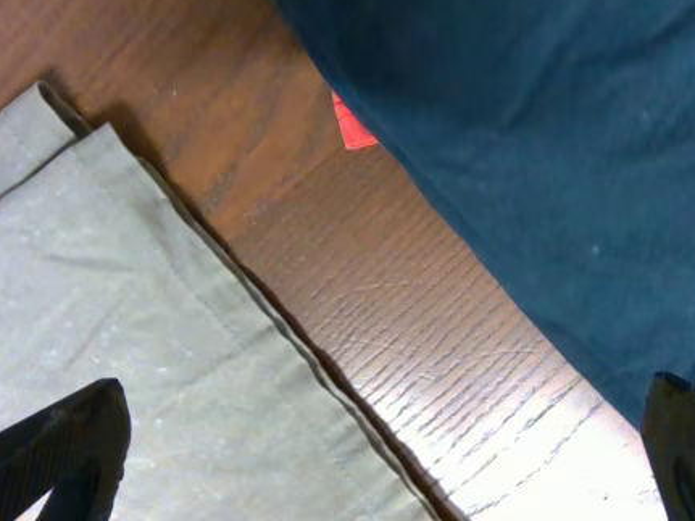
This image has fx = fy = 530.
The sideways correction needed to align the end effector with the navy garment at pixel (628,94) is 10cm to the right.
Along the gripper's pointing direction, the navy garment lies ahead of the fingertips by 13cm.
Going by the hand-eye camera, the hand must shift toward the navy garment up.
